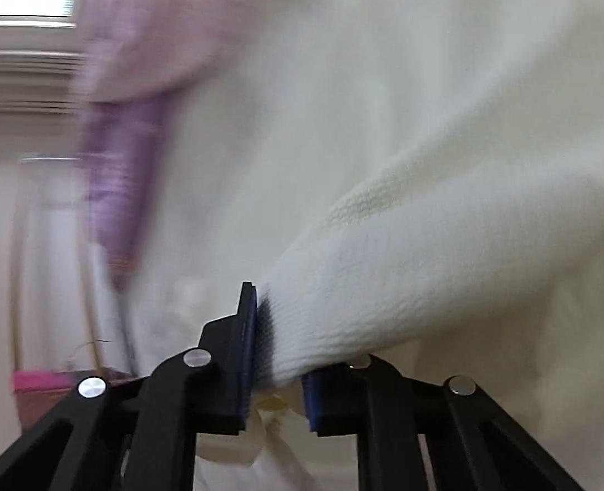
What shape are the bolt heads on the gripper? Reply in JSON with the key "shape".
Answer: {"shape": "round"}
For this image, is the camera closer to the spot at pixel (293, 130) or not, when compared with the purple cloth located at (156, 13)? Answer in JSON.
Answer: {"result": true}
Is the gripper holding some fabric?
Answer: Yes, it is pinching a fold of fabric.
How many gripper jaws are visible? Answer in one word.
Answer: Two
